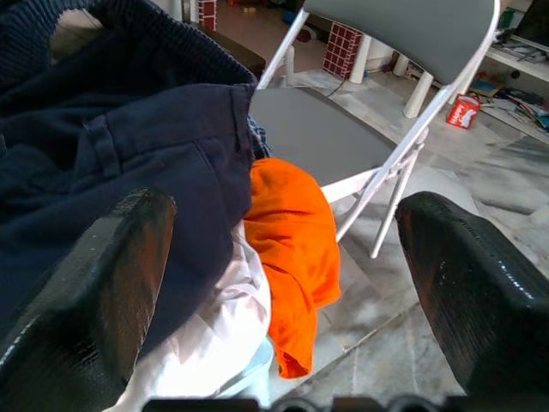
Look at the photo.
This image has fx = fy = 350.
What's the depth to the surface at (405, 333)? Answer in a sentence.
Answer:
That's 0.912m.
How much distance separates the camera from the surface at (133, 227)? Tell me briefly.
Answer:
0.075m or so.
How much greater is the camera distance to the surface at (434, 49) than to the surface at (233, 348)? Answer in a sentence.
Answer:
It's 0.446m deeper.
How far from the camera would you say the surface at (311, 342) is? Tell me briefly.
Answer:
Estimated at 0.268m.
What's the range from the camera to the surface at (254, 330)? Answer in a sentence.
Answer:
It's 0.208m away.
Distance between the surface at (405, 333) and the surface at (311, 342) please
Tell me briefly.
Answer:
About 0.753m apart.
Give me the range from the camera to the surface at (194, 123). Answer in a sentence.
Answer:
It's roughly 0.211m from the lens.
